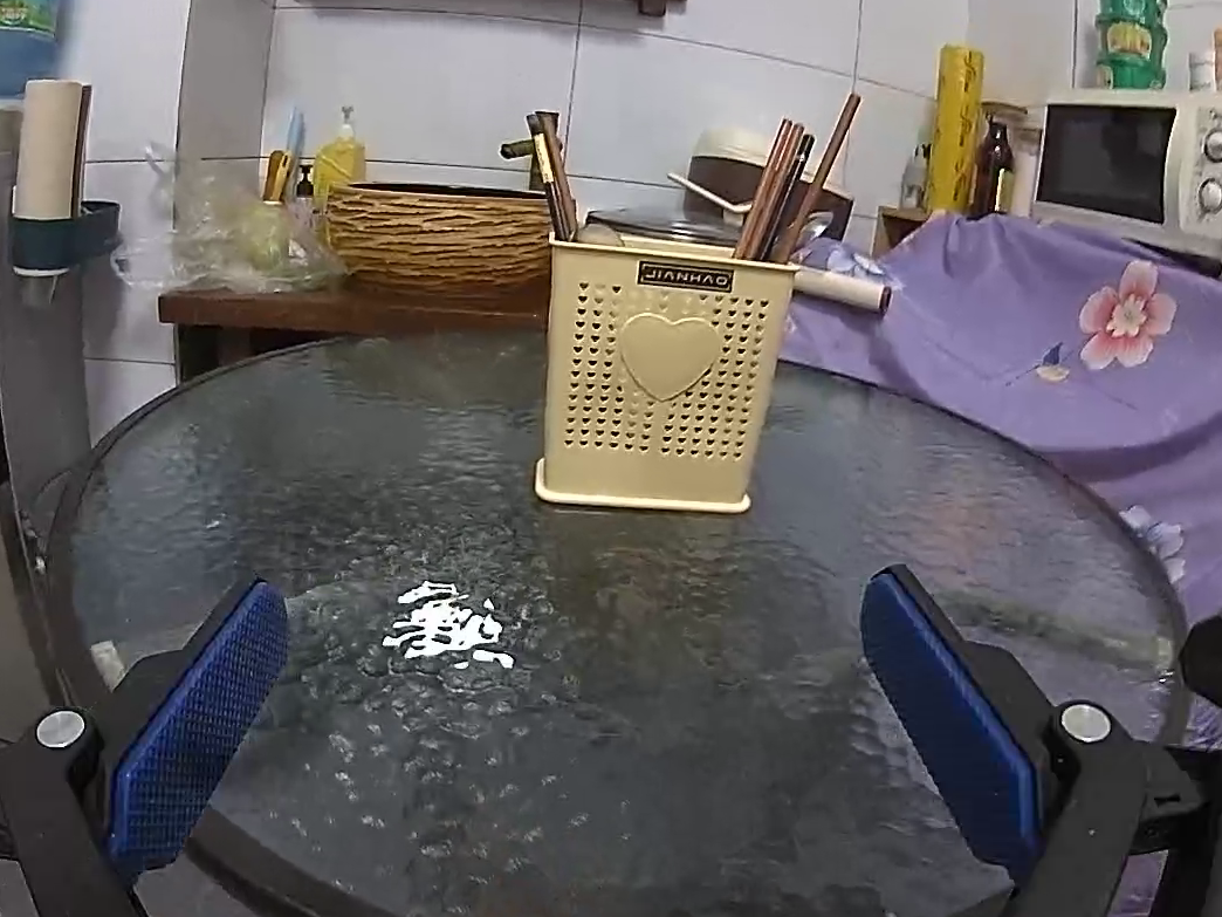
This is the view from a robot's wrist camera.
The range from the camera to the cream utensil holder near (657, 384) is forty-one centimetres.
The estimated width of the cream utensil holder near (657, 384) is thirteen centimetres.
